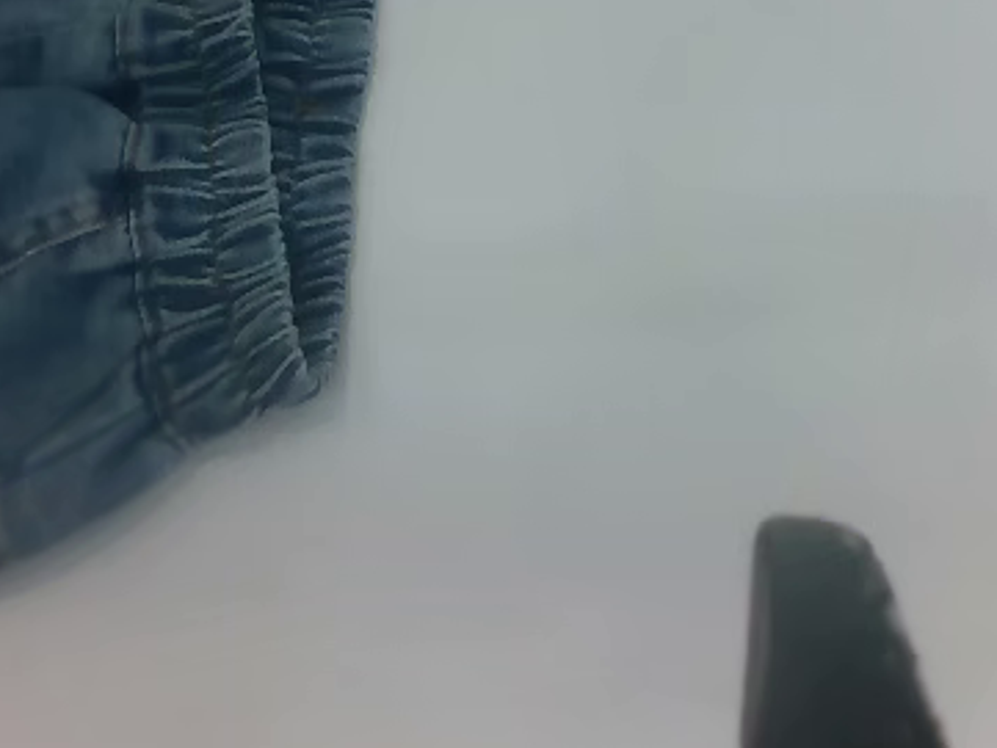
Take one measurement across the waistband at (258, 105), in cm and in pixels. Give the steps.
True size ≈ 6.6 cm
Opposite edges: (138, 91), (360, 118)
Apparent size = √((360 - 138)² + (118 - 91)²) = 224 px
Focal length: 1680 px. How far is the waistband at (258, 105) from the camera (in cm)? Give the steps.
Depth = focal length × true size / apparent size = 1680 × 6.6 / 224 = 49.5 cm
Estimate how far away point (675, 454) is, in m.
0.444
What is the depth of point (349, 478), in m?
0.448
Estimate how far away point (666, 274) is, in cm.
47.1
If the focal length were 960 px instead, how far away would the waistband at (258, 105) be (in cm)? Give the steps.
Depth = focal length × true size / apparent size = 960 × 6.6 / 224 = 28.3 cm
